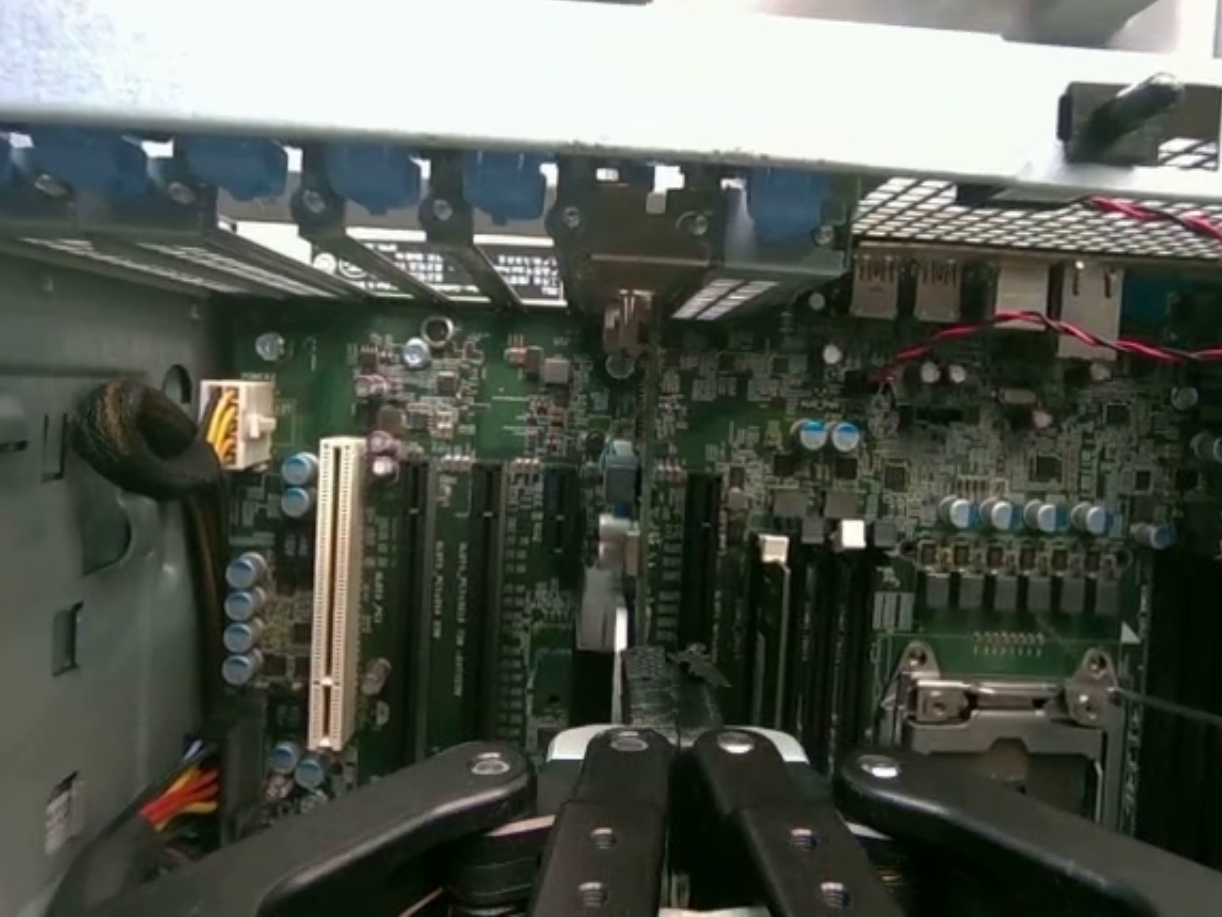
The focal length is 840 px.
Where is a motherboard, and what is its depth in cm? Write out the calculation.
Pixel: (864, 542)
Edge pixels: (232, 551), (1151, 563)
Span in the image = √((1151 − 232)² + (563 − 551)²) = 919 px
True span ≈ 27.3 cm
Depth = focal length × true span ÷ span in the image = 840 × 27.3 ÷ 919 = 25.0 cm
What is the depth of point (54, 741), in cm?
17.8
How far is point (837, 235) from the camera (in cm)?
13.6
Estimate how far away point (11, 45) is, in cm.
9.0
